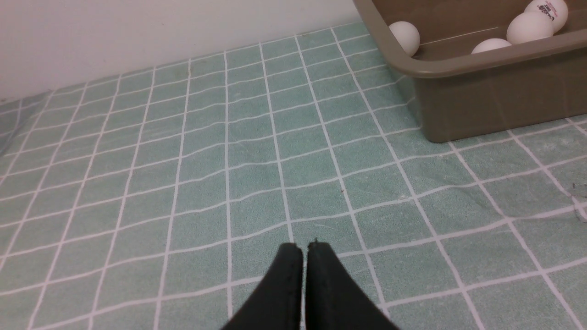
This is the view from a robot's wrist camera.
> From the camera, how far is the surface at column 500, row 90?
29.3 cm
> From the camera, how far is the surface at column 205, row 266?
29.1 cm
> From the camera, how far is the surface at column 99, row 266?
30.9 cm
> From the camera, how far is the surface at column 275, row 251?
29.0 cm
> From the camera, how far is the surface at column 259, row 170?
35.8 cm
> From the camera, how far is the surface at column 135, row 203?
35.4 cm
